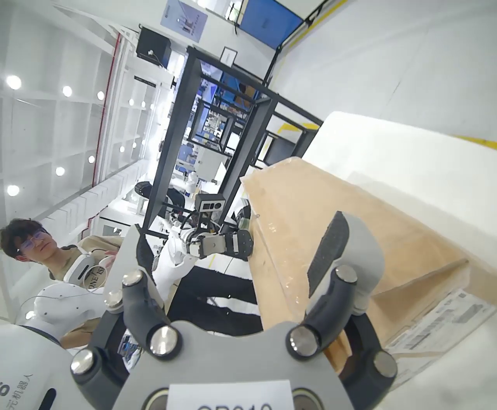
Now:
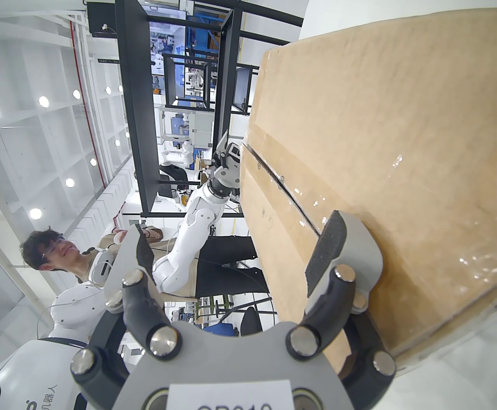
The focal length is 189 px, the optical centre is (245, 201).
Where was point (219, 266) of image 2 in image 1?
[194, 298]
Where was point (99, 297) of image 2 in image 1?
[86, 298]
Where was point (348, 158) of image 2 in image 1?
hidden
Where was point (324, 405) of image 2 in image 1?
on the gripper
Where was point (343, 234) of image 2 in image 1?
on the gripper
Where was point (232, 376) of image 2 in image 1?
on the gripper
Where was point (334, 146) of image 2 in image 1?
hidden
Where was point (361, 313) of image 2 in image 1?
on the gripper
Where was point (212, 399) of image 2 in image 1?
on the gripper
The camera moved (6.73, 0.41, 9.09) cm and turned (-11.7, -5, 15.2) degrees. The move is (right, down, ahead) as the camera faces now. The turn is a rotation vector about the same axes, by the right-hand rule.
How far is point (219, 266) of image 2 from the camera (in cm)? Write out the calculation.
Same point in image 1: (194, 298)
Lens distortion: small
With the camera's turn undone = (194, 298) rotated by (11.7, 5, -15.2) degrees = (234, 259)
Shift in x = 234 - 219 = 15 px
Pixels from centre = 234 - 245 = -11 px
Depth = (focal length × move right - pixels from centre × move ahead) / shift = (189 × 6.73 - (-11) × 9.09) / 15 = (1271.97 - (-99.99)) / 15 = 1371.96 / 15 = 91.5 cm
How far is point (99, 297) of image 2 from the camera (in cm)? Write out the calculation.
Same point in image 1: (86, 298)
Lens distortion: too large to triangulate
Depth ≈ 47.0 cm
